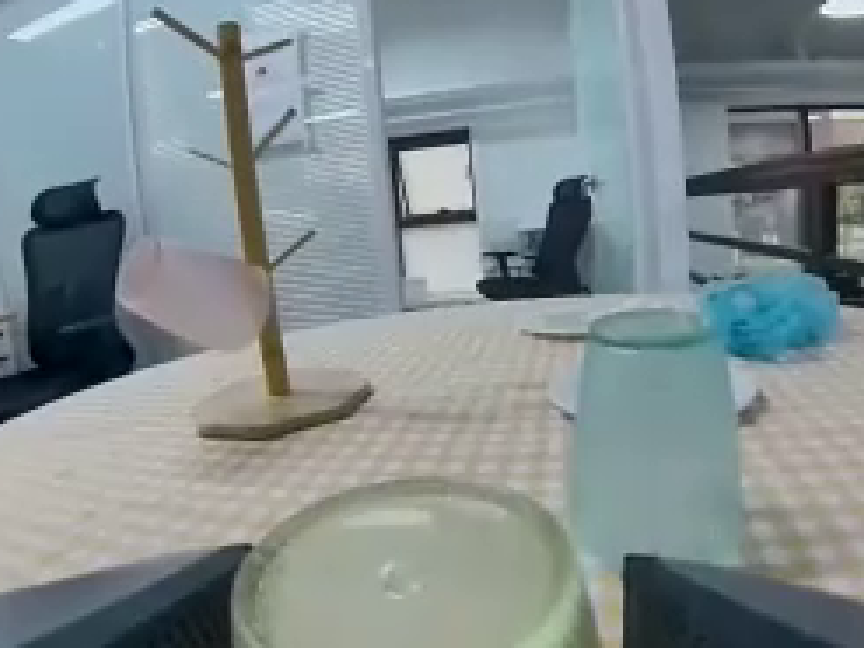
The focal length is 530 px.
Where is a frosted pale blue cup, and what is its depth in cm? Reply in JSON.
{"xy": [655, 422], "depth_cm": 18.4}
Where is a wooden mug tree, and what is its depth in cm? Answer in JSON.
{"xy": [285, 404], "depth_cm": 42.1}
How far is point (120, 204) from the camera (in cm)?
213.8
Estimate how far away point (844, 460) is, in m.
0.24
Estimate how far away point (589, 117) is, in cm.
248.6
